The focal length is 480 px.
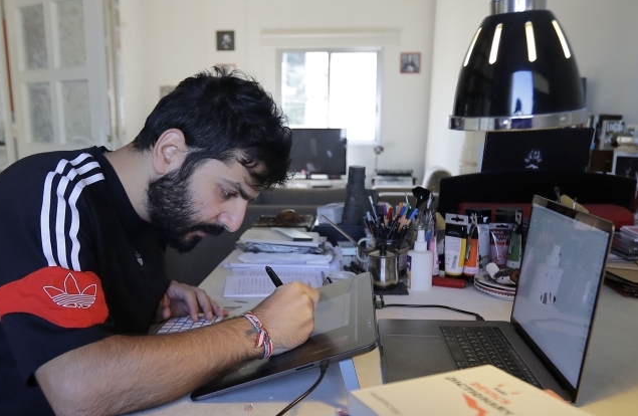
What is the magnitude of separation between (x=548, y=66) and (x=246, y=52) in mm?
5005

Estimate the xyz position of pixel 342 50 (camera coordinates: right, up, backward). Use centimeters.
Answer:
(24, 182, -557)

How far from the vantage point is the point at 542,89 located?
0.82 metres

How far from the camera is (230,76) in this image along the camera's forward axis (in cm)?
104

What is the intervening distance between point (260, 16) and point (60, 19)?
338cm

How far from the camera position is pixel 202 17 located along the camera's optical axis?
5315 mm

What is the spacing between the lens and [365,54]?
5625mm

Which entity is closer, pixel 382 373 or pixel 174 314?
pixel 382 373

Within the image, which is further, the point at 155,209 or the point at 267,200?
the point at 267,200

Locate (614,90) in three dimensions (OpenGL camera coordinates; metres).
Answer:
(1.53, 0.62, -2.78)

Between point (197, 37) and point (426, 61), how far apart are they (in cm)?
262

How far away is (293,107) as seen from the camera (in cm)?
568

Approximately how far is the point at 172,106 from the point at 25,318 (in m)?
0.51

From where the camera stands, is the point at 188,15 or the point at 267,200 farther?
the point at 188,15

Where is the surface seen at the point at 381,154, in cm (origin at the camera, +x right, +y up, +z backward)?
(69, 63, -574)

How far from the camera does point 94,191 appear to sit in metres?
0.88

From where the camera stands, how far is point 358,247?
139 cm

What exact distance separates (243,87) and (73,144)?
1.81 meters

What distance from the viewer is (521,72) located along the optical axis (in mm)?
815

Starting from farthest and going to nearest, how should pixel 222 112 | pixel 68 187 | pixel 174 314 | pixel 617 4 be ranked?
pixel 617 4
pixel 174 314
pixel 222 112
pixel 68 187

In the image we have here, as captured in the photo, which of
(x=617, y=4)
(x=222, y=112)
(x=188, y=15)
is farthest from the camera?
(x=188, y=15)

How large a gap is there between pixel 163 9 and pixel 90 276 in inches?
209

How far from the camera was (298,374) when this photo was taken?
2.77 feet
